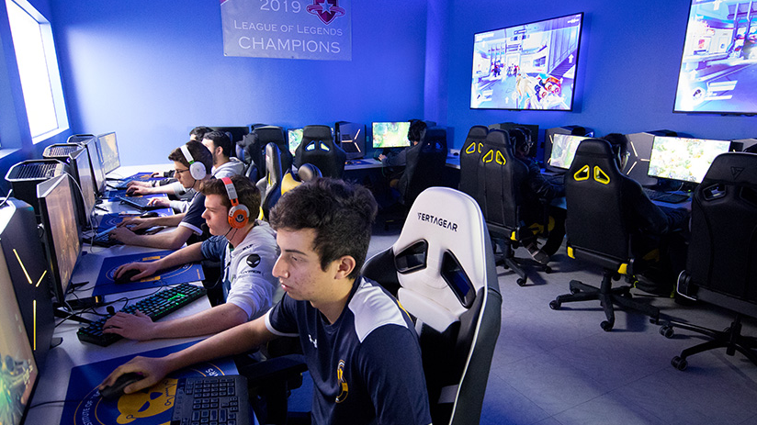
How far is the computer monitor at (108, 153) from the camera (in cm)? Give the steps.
Edge pixels: (105, 133), (111, 171)
True size ~ 35.0 cm
Apparent size = sqrt((111 - 105)**2 + (171 - 133)**2) = 38 px
Focal length ~ 440 px
Distance from the camera = focal length * true size / apparent size = 440 * 35.0 / 38 = 405.3 cm
